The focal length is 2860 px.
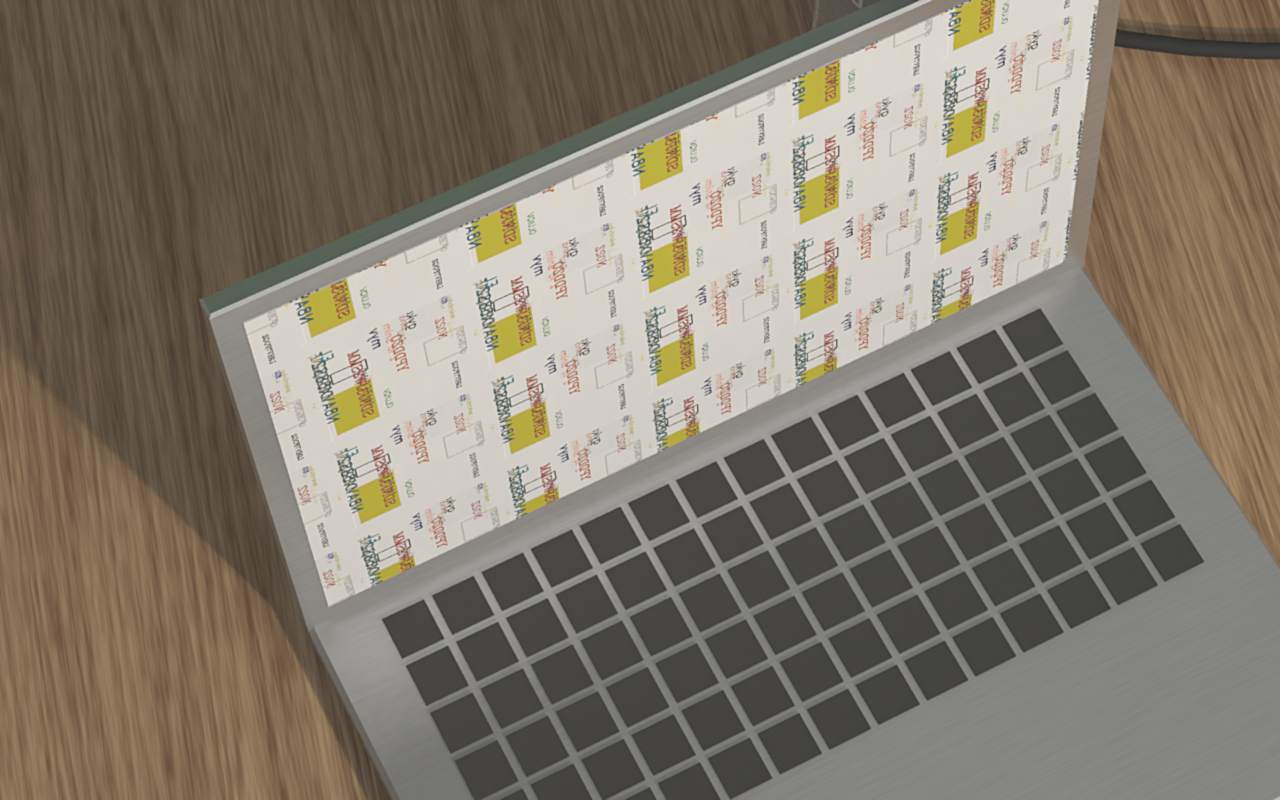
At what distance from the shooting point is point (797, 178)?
0.909m

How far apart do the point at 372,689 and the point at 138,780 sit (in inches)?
3.33

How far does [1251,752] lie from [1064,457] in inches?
4.82

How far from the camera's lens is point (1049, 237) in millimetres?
1016

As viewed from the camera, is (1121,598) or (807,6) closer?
(1121,598)

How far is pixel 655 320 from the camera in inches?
36.75

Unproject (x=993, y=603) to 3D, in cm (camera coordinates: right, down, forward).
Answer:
(12.2, 7.0, 98.7)

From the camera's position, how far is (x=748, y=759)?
0.960 m

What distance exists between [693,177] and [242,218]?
0.796 feet

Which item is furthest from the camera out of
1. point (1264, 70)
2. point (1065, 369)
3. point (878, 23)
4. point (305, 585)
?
point (1264, 70)

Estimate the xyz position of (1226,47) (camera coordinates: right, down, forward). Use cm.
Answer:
(22.4, -13.4, 109.1)

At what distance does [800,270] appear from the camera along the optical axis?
95.3cm

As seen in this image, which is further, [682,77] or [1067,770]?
[682,77]

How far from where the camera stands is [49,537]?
3.296 feet

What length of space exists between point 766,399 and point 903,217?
0.295 ft

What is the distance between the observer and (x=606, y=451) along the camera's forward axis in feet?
3.224

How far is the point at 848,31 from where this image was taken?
86.4 centimetres
